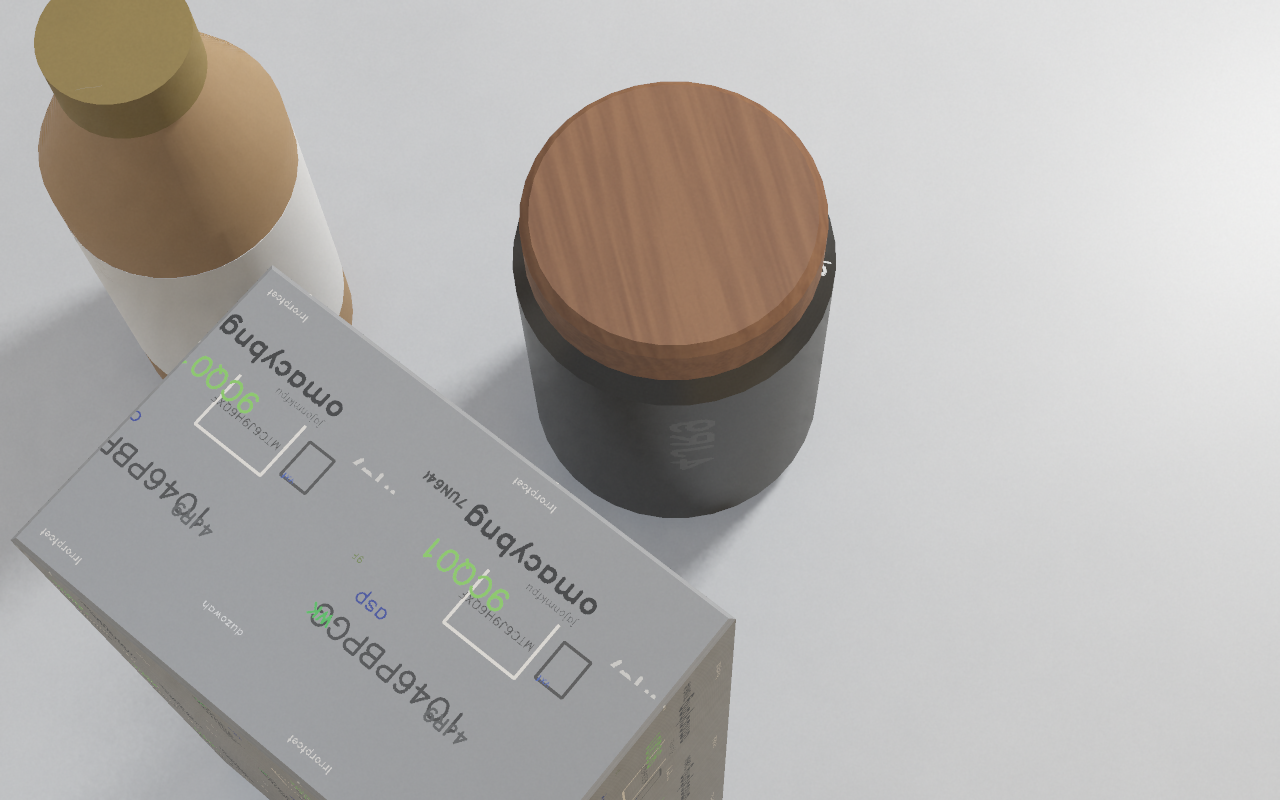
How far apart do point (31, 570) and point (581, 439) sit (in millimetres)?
138

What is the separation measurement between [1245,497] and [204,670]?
0.28 meters

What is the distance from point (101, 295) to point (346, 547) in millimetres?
222

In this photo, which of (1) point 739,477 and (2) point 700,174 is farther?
(1) point 739,477

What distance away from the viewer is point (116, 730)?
1.577 ft

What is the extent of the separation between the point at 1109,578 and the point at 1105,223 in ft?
0.30

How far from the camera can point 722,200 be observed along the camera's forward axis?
0.42 m

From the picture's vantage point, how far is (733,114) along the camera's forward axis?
1.398 feet

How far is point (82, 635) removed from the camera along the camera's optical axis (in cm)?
48.9

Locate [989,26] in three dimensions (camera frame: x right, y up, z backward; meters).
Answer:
(0.090, 0.096, -0.544)

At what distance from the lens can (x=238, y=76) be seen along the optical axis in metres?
0.42

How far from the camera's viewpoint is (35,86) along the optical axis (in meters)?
0.54

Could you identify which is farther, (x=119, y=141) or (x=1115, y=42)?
(x=1115, y=42)

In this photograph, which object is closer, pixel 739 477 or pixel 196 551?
pixel 196 551

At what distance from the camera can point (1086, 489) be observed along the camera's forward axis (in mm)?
497

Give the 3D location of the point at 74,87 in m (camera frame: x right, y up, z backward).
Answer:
(-0.105, 0.058, -0.393)

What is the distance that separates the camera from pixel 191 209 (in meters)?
0.42
